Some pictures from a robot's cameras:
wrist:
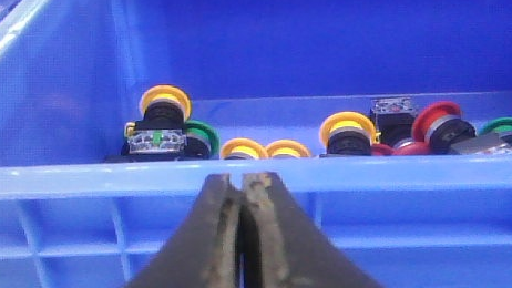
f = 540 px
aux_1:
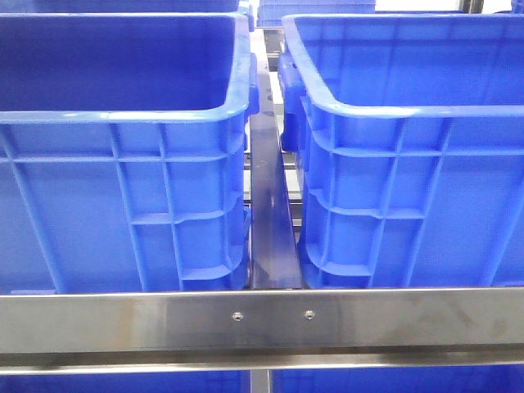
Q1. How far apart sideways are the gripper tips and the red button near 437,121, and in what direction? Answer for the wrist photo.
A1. Right 141 mm.

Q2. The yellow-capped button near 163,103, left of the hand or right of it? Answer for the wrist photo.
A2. Left.

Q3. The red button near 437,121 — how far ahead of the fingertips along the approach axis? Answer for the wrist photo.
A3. 248 mm.

